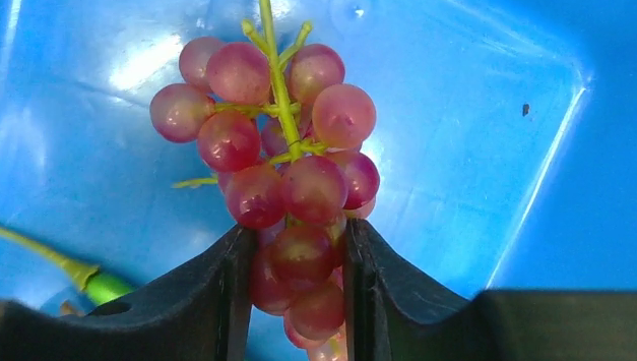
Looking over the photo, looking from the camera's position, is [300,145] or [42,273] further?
[42,273]

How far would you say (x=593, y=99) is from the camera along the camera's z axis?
20.4 centimetres

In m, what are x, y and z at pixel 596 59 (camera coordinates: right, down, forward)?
(0.127, -0.055, 0.197)

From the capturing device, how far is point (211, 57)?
0.440 ft

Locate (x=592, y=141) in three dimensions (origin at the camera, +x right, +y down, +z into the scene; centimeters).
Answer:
(12.8, -1.8, 20.2)

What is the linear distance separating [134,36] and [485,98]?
0.151m

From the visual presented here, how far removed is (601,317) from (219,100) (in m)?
0.123

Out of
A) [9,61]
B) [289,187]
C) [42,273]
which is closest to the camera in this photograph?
[289,187]

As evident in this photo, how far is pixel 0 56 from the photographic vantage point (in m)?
0.157

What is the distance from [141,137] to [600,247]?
0.198m

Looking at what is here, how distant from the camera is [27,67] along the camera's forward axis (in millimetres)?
161

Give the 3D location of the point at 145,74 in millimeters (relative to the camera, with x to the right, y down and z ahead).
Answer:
(-67, -41, 170)

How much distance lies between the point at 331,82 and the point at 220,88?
0.115ft

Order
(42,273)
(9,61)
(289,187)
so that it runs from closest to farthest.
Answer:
(289,187) < (9,61) < (42,273)

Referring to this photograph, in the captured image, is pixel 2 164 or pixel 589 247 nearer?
pixel 2 164

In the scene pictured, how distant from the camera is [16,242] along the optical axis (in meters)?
0.177

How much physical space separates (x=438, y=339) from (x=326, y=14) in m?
0.156

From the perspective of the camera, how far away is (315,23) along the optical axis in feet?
0.579

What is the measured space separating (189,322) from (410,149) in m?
0.148

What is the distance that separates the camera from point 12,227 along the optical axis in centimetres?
17.5

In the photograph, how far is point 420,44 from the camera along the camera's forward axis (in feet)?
0.613

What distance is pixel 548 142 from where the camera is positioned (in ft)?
0.702
